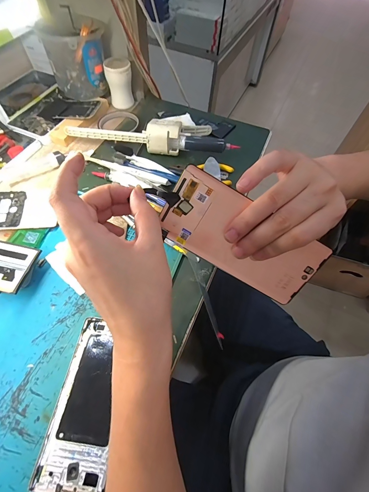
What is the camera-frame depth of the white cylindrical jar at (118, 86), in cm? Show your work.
Opposite edges: (115, 57), (121, 109)
Physical size across the line of sight: about 11.4 cm
Apparent size = sqrt((121 - 115)^2 + (109 - 57)^2) = 52 px
Focal length: about 250 px
Distance = focal length * physical size / apparent size = 250 * 11.4 / 52 = 54.8 cm
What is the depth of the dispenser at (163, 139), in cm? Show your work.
Opposite edges: (65, 127), (239, 147)
Physical size across the line of sight: about 33.5 cm
Apparent size = sqrt((239 - 65)^2 + (147 - 127)^2) = 175 px
Distance = focal length * physical size / apparent size = 250 * 33.5 / 175 = 47.9 cm
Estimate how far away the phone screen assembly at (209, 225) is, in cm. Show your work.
Opposite edges: (173, 190), (314, 274)
Physical size across the line of sight: about 15.9 cm
Apparent size = sqrt((314 - 173)^2 + (274 - 190)^2) = 164 px
Distance = focal length * physical size / apparent size = 250 * 15.9 / 164 = 24.2 cm
